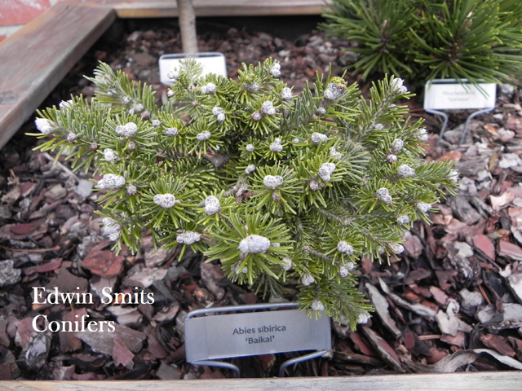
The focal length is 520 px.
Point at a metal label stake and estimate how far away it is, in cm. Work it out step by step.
Position in the image: (254, 334)
Edges: (185, 336), (330, 331)
Size in the image = √((330 - 185)² + (336 - 331)²) = 145 px
True size ≈ 10.2 cm
Depth = focal length × true size / size in the image = 520 × 10.2 / 145 = 36.6 cm
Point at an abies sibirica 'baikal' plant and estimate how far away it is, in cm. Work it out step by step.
Position in the image: (258, 176)
Edges: (36, 124), (427, 208)
Size in the image = √((427 - 36)² + (208 - 124)²) = 400 px
True size ≈ 24.2 cm
Depth = focal length × true size / size in the image = 520 × 24.2 / 400 = 31.5 cm
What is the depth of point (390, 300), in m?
0.44
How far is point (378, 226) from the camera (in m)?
0.32
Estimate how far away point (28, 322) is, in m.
0.41
